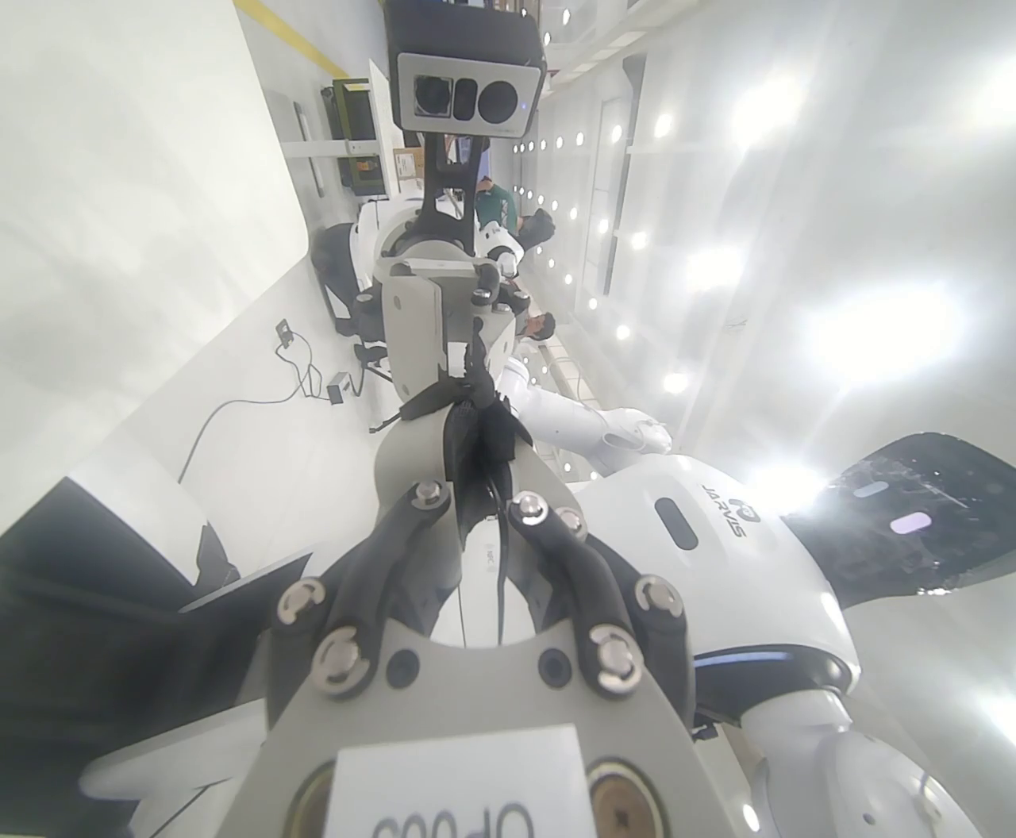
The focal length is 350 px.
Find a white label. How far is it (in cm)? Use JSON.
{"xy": [465, 780], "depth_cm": 4.7}
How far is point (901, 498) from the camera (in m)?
0.438
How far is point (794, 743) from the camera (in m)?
0.324
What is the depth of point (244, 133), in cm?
44.6
